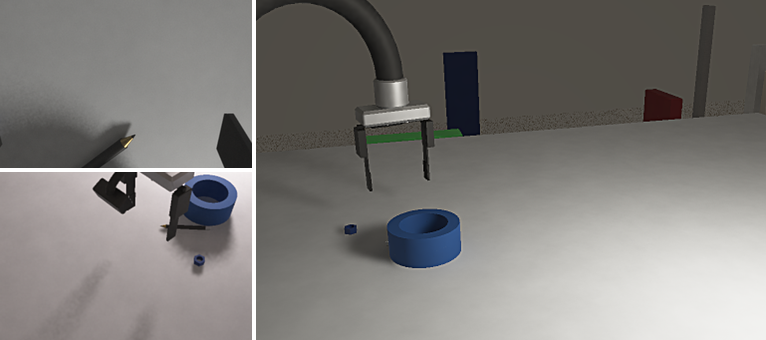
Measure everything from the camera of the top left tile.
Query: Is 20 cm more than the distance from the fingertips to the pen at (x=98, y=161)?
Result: Yes.
